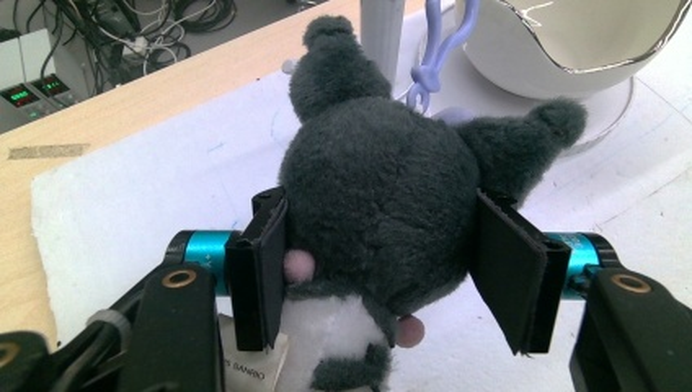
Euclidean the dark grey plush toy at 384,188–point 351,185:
0.8 centimetres
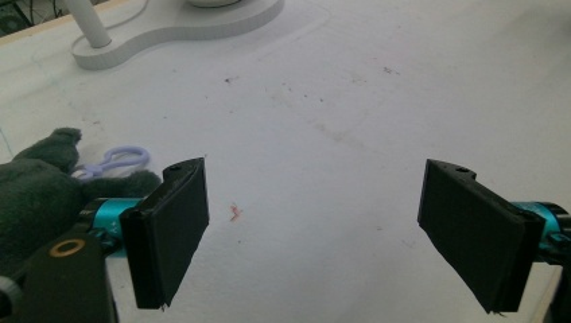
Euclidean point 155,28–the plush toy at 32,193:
22.9 centimetres
